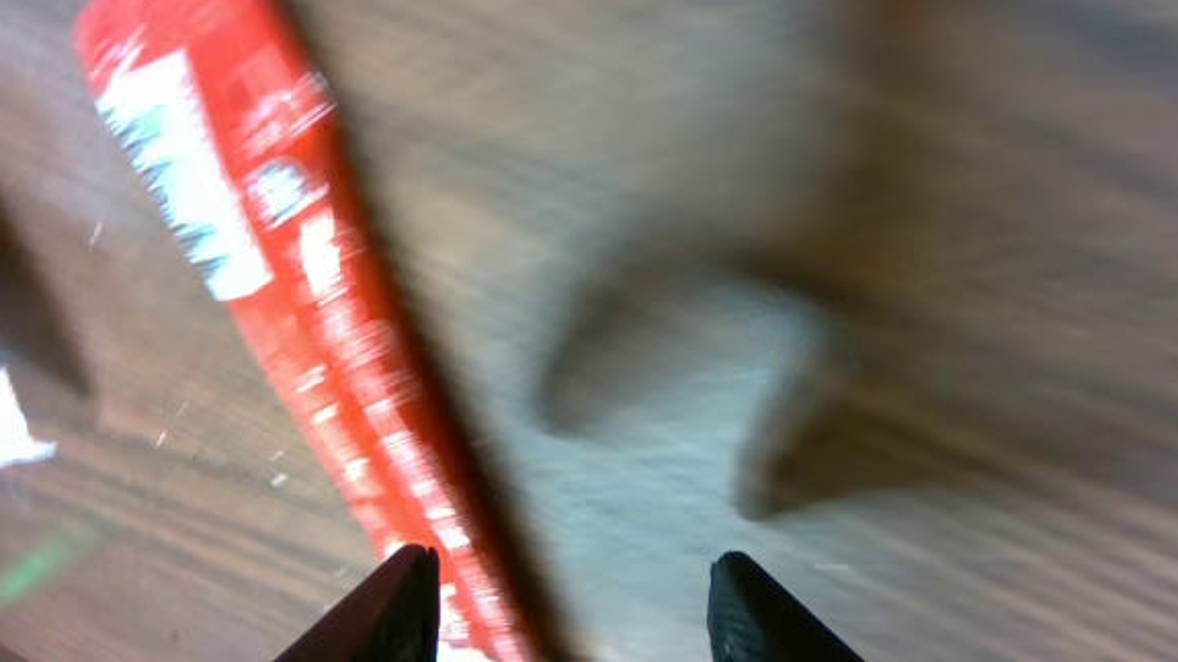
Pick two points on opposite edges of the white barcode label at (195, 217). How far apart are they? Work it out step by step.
Actual size ≈ 3.4 cm
Opposite edges: (137, 68), (228, 300)
Apparent size = √((228 - 137)² + (300 - 68)²) = 249 px
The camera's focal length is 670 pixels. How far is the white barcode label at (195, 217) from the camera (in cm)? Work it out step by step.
Depth = focal length × actual size / apparent size = 670 × 3.4 / 249 = 9.1 cm
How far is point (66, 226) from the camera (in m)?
0.125
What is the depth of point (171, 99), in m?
0.090
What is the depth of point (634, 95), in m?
0.078
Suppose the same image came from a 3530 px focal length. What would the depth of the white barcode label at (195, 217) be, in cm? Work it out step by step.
Depth = focal length × actual size / apparent size = 3530 × 3.4 / 249 = 48.2 cm
